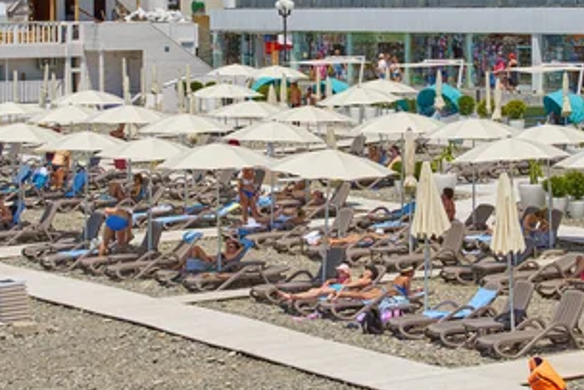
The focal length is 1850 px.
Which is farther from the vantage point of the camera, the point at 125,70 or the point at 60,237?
the point at 125,70

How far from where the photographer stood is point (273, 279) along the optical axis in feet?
82.2

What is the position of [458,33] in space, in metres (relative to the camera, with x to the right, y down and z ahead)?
(5.40, -5.24, 59.76)

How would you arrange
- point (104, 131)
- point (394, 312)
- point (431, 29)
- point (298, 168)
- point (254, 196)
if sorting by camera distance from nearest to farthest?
point (394, 312), point (298, 168), point (254, 196), point (104, 131), point (431, 29)

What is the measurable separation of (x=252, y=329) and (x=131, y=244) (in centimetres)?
657

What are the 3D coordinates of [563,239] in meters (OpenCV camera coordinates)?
(4.19, 0.68, 28.39)

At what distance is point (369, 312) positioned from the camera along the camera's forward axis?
2162 centimetres

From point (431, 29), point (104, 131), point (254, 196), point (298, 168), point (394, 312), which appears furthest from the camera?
point (431, 29)

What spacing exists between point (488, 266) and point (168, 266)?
15.0 feet

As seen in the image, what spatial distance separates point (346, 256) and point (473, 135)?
4.67 meters

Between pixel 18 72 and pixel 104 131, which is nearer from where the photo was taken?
pixel 104 131

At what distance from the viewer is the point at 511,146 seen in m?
27.9

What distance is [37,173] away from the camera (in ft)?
118

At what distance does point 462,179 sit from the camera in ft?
119

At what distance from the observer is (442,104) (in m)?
45.8

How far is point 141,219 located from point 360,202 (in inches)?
182

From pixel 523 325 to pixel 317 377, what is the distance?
2815 mm

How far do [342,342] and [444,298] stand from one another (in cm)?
334

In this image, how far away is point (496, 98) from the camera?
40.2m

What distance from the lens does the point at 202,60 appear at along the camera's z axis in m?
69.4

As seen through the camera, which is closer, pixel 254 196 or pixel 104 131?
pixel 254 196

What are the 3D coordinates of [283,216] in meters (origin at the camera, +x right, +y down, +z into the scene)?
(-0.14, 0.35, 31.05)

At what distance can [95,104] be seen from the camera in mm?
40726
